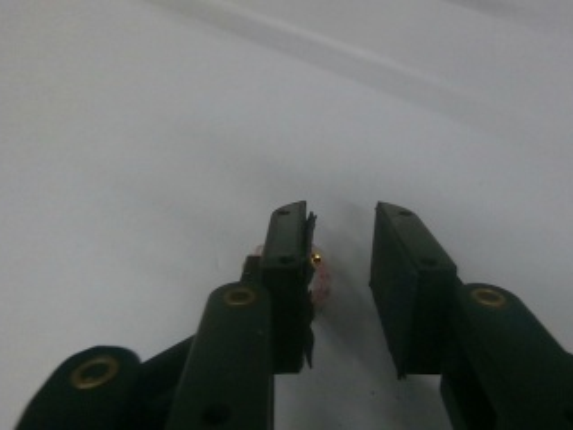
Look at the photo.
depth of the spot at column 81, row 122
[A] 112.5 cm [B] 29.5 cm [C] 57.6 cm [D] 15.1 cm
[D]
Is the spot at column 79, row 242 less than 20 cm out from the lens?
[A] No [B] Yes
[B]
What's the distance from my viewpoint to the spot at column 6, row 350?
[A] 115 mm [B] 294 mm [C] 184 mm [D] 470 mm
[A]
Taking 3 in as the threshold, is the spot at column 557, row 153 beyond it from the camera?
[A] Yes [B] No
[A]
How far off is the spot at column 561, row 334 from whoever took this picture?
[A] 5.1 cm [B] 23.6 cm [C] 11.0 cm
[C]
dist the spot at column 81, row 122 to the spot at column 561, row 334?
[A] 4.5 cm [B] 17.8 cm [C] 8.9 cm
[B]
